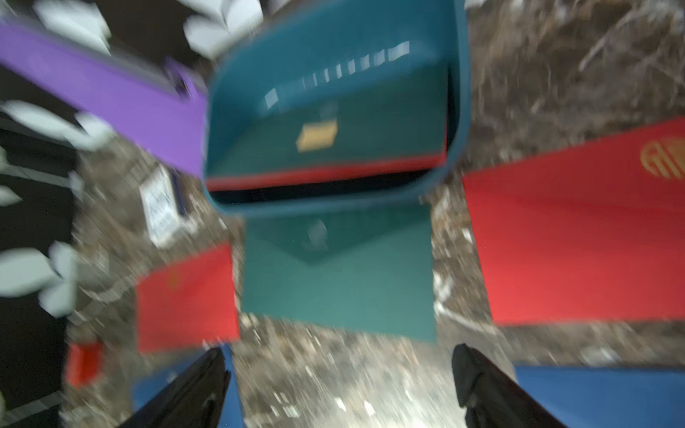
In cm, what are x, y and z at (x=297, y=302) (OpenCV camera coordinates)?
(-4.5, 8.3, 25.8)

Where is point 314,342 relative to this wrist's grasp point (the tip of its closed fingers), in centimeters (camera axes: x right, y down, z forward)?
(-2.6, 6.5, 14.8)

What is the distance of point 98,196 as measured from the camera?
506mm

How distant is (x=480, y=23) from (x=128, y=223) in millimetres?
577

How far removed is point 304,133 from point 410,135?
10.7 centimetres

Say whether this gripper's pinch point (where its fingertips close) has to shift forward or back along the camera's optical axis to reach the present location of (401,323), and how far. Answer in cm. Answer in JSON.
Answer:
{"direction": "forward", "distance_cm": 11.3}

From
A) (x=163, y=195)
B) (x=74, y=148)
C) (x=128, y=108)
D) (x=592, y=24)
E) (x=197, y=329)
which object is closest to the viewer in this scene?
(x=592, y=24)

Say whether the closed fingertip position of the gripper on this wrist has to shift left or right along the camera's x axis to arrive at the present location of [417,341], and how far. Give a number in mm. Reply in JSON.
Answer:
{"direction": "right", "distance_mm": 65}

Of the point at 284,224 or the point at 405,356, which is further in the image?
the point at 284,224

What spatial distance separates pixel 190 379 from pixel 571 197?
0.236 metres

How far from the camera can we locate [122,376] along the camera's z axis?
387 mm

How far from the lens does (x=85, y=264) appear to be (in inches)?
19.56

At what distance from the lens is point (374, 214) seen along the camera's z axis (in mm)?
229

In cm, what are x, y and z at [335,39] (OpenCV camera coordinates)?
(-0.3, -15.9, 22.6)

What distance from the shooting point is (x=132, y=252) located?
41.8cm

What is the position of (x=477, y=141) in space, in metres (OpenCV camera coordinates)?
(0.114, -0.061, 0.198)

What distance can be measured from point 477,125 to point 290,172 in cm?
15.9

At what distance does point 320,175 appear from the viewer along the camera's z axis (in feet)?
0.597

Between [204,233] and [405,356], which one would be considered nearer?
[405,356]

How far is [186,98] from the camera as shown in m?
0.269

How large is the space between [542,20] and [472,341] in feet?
0.785

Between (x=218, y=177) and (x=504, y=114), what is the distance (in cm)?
25.7

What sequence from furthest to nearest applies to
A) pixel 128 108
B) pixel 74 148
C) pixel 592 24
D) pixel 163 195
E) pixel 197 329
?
pixel 74 148, pixel 163 195, pixel 197 329, pixel 128 108, pixel 592 24

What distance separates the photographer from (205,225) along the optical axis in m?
0.338

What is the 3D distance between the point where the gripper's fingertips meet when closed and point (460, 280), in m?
0.137

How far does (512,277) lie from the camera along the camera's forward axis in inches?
6.96
